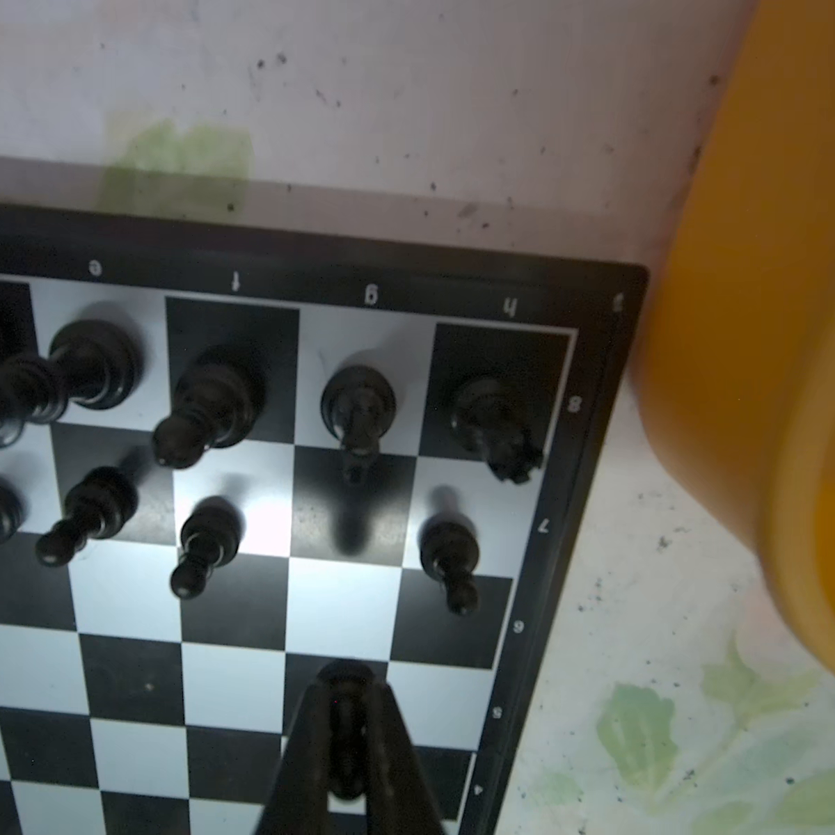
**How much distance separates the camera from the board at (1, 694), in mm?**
152mm.

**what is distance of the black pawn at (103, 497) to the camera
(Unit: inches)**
4.8in.

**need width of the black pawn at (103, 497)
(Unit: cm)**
1.4cm.

